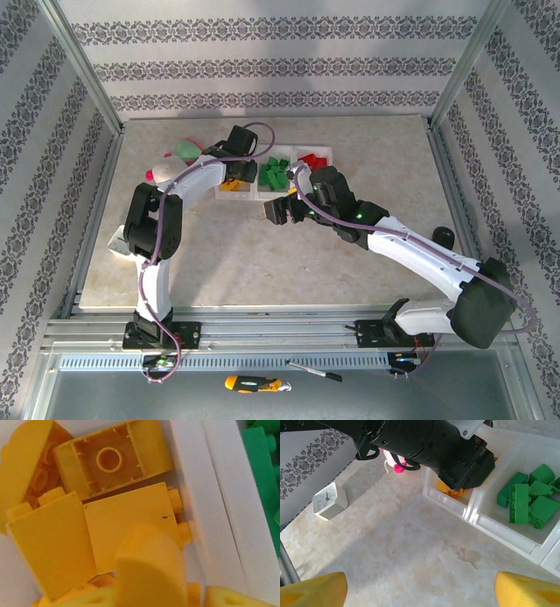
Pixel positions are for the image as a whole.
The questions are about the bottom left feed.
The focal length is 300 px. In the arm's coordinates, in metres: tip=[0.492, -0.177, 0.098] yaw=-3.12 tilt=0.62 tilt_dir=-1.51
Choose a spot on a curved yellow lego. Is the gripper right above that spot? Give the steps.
Curved yellow lego: pixel (149, 565)
Going straight down, the gripper lands at: (164, 601)
Error right in the image ≈ -0.004 m
Error up in the image ≈ 0.013 m
Image right, in the arm's axes = (cos(yaw), sin(yaw)) = (cos(-3.12), sin(-3.12)) = (-1.000, -0.022)
Image up, in the arm's axes = (-sin(yaw), cos(yaw)) = (0.022, -1.000)
Move = error right · image right + error up · image up = -0.004 · (-1.000, -0.022) + 0.013 · (0.022, -1.000) = (0.004, -0.013) m
Target = tip + move = (0.492, -0.177) + (0.004, -0.013) = (0.496, -0.190) m
Length of the move = √(0.004² + (-0.013)²) = 0.014 m
Lined up (within 0.02 m)? 0.014 < 0.02, so yes
